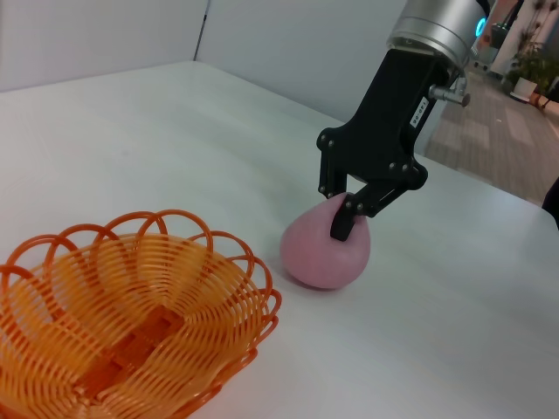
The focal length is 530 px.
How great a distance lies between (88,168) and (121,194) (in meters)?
0.04

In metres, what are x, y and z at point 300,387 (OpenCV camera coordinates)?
(0.016, 0.101, 0.308)

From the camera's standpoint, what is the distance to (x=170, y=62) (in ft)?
2.61

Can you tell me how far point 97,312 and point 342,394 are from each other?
147 millimetres

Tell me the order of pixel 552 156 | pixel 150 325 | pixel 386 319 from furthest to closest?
pixel 552 156, pixel 386 319, pixel 150 325

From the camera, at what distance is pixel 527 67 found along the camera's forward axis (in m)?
5.67

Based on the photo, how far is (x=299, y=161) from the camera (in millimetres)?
613

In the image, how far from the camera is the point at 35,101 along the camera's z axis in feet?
1.74

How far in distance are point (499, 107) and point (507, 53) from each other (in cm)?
102.5

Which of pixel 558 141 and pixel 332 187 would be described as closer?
pixel 332 187

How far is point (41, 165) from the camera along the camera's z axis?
0.43 metres

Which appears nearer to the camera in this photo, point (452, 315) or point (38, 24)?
point (452, 315)

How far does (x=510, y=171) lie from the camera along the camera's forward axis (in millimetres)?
3333

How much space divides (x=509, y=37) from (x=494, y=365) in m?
6.21

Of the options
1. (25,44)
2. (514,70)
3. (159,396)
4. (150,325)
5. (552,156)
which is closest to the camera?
(159,396)

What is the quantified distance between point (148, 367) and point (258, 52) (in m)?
0.65

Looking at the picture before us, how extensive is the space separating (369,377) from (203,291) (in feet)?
0.38

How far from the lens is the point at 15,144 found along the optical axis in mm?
444

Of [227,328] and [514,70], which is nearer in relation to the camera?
[227,328]

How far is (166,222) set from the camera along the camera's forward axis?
0.41 metres

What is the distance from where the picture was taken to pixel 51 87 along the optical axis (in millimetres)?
573

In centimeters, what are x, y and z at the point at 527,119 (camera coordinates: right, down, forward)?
(240.5, -88.3, 510.6)

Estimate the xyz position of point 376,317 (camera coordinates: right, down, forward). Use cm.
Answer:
(7.6, 7.8, 39.2)
